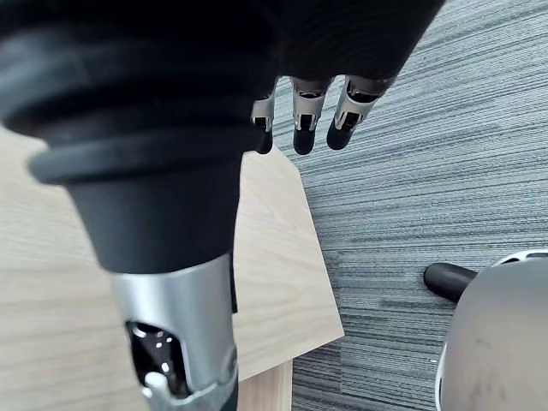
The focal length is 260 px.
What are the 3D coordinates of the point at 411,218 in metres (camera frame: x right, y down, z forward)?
(0.331, 0.007, 0.588)

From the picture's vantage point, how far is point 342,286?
0.627 metres

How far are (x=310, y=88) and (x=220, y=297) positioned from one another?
0.102 metres

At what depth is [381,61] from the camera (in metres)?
0.082

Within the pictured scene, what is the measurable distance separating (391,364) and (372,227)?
297mm

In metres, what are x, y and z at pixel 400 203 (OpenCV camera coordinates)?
(0.317, -0.029, 0.608)

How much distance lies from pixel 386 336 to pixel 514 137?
0.494m

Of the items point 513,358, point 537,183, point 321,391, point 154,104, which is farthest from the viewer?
point 321,391

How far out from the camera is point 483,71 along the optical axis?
1.911 ft

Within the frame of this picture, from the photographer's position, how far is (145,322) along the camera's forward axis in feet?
0.216

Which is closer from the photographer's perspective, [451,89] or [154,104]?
[154,104]

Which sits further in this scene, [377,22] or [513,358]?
[513,358]

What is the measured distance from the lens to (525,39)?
0.550m

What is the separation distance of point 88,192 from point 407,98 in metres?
0.784

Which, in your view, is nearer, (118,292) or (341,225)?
(118,292)

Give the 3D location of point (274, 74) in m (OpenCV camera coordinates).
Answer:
(0.002, -0.036, 0.065)

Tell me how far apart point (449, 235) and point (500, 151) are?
0.675 feet

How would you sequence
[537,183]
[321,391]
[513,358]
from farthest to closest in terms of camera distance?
[321,391] → [537,183] → [513,358]

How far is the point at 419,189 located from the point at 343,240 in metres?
0.209

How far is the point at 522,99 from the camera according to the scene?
1.737ft

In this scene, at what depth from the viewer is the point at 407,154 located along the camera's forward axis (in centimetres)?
62.8

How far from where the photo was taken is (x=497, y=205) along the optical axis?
51.2cm

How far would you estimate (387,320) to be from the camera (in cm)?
56.1
